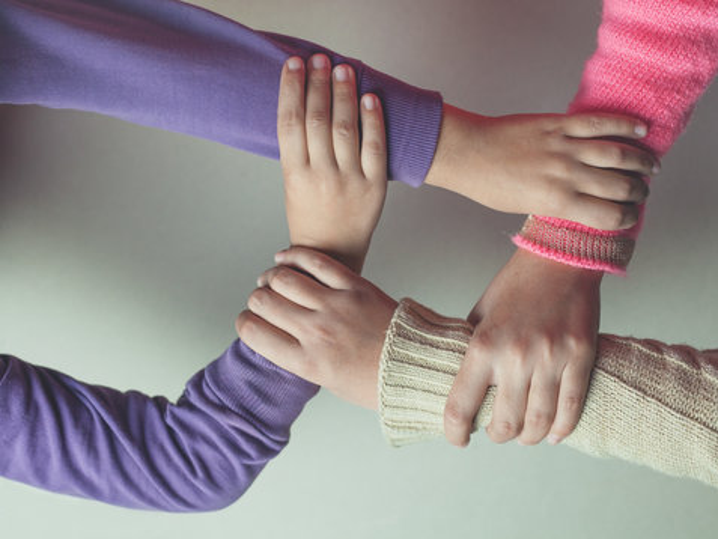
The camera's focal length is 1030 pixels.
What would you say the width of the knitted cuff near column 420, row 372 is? 3.2 in
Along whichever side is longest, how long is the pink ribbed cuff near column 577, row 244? 2.9 in
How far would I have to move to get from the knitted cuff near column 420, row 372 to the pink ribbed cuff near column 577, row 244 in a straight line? 5.1 in
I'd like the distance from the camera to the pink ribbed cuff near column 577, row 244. 25.7 in
